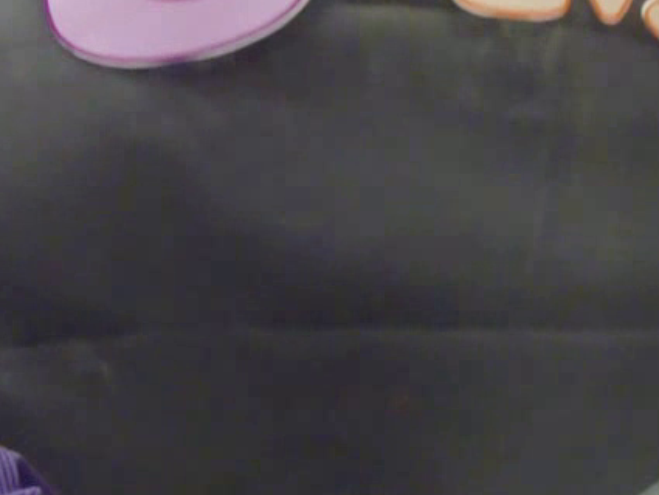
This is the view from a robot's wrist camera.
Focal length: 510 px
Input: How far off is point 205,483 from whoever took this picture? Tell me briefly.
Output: Point 205,483 sits 53.9cm from the camera.
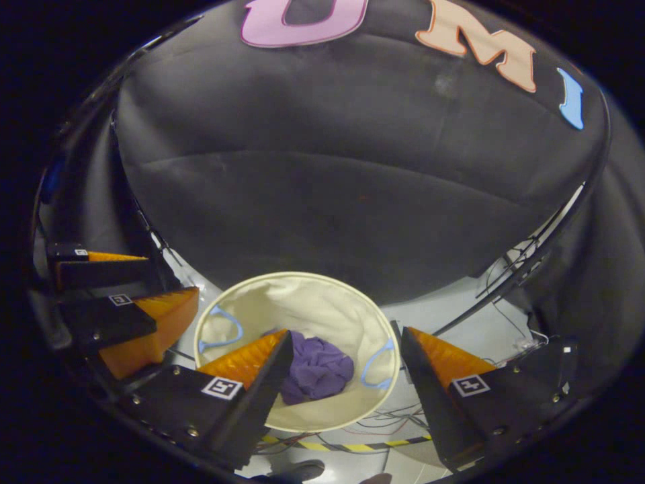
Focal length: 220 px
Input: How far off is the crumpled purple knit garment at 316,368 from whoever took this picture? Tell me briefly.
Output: The crumpled purple knit garment at 316,368 sits 47.4cm from the camera.
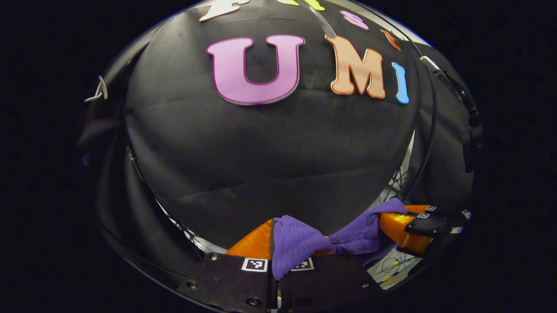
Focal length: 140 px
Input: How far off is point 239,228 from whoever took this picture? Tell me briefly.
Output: Point 239,228 sits 53.4cm from the camera.
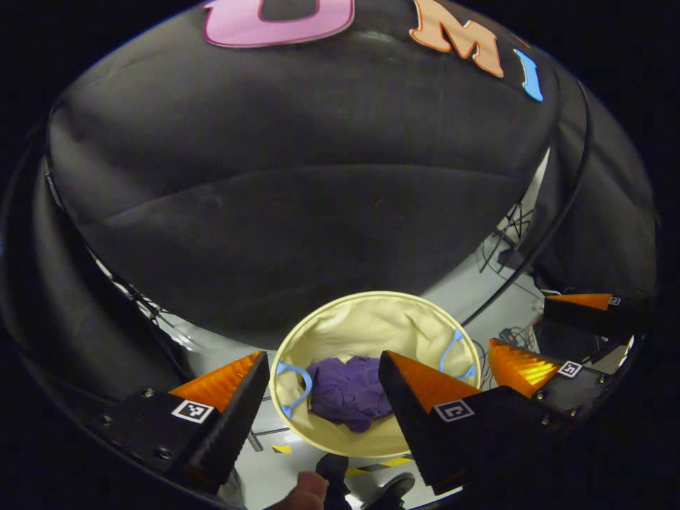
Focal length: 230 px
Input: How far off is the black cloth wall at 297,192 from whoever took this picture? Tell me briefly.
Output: The black cloth wall at 297,192 sits 41.0cm from the camera.
